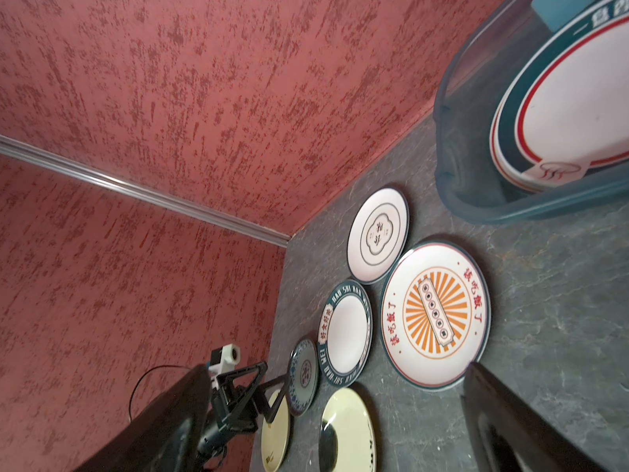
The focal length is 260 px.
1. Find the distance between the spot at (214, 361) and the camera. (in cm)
The spot at (214, 361) sits about 51.9 cm away.
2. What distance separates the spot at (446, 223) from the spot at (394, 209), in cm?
It comes to 12.1 cm.
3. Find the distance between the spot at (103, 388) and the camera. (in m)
I'd estimate 0.710 m.
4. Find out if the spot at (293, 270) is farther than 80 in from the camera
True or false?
false
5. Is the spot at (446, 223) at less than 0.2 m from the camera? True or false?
false
